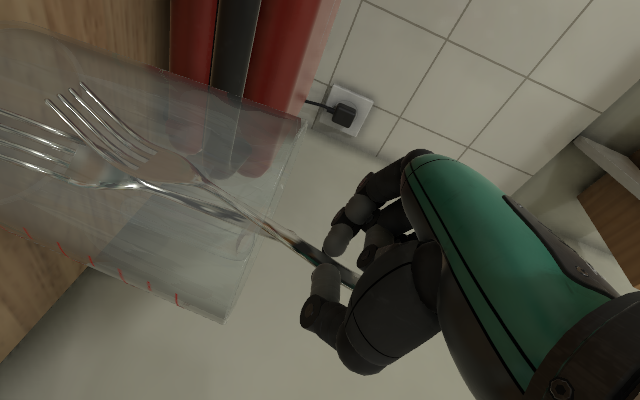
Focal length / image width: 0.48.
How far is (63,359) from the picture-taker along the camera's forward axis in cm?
27.9

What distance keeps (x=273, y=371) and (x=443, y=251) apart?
0.301 m

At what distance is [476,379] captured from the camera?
0.236 feet

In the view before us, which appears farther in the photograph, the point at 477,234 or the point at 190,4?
the point at 190,4

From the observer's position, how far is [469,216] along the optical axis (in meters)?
0.092

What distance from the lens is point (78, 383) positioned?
272mm

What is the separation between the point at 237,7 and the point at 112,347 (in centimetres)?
31.1

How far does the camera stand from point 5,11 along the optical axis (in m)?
0.145

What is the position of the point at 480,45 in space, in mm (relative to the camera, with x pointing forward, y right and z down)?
(508, 258, -248)

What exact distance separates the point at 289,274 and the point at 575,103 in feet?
1.820

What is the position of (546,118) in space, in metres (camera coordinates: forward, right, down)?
(0.562, 0.402, -0.145)

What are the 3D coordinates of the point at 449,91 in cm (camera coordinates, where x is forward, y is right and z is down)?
(56.4, 23.1, -19.3)

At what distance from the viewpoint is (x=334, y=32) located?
1.759 feet

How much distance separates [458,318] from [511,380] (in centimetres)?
1.6

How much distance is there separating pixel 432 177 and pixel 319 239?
0.366 m

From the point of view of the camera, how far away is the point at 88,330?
0.299 meters

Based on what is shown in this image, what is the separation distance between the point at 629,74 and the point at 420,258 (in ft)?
2.105

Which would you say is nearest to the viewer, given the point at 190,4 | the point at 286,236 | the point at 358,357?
the point at 358,357

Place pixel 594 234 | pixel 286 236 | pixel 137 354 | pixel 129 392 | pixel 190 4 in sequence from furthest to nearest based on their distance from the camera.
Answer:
pixel 594 234
pixel 137 354
pixel 129 392
pixel 190 4
pixel 286 236

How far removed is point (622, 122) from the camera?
0.548 metres

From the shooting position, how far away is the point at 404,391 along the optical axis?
362 millimetres

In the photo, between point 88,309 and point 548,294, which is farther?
point 88,309

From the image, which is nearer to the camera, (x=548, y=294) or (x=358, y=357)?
(x=548, y=294)
